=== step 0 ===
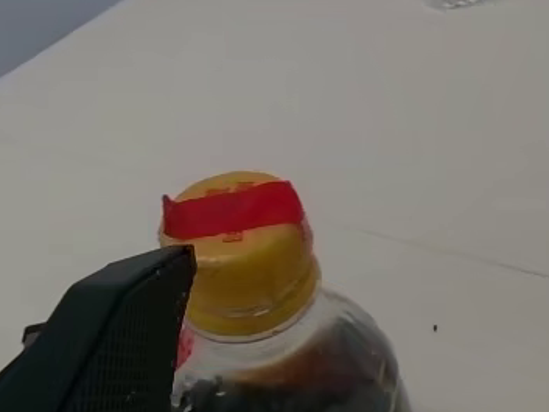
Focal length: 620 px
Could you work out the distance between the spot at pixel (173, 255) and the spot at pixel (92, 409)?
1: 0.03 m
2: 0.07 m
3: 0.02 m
1
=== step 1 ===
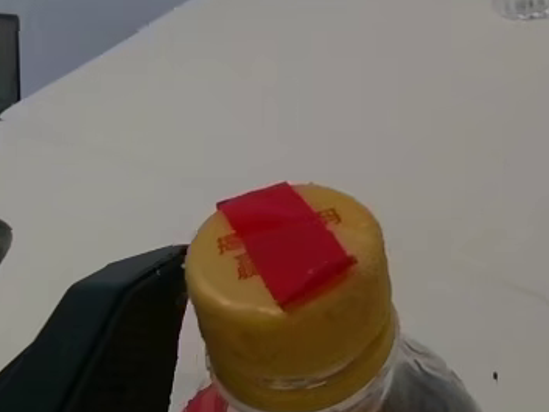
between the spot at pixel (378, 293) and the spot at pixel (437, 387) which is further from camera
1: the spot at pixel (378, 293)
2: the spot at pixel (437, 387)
2
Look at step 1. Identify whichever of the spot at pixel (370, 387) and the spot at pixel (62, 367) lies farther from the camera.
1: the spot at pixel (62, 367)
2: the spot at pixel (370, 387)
2
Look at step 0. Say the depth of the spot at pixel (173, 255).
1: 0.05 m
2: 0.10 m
2
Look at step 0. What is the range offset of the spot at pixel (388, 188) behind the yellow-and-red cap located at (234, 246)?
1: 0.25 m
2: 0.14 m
1
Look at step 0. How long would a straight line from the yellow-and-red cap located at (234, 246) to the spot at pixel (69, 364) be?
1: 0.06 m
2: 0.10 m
1
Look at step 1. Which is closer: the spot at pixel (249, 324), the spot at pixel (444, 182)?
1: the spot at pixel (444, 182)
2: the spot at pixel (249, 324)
2
